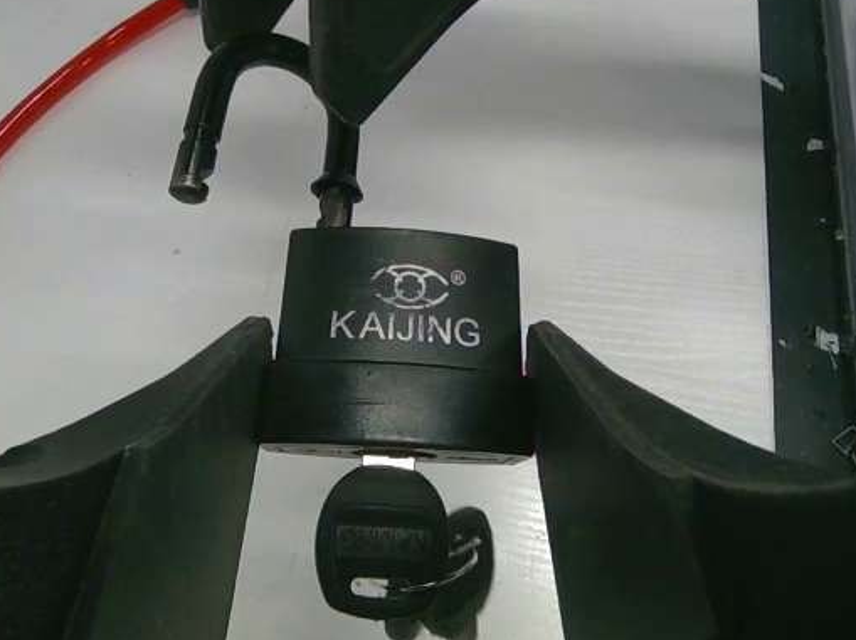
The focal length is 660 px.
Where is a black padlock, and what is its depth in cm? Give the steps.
Pixel: (382, 524)
Endpoints: (317, 543), (446, 543)
Apparent span = 446 − 317 = 129 px
Actual span ≈ 2.5 cm
Distance = focal length × actual span / apparent span = 660 × 2.5 / 129 = 12.8 cm
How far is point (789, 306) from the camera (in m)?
0.315
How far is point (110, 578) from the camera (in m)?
0.069
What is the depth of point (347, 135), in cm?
15.7
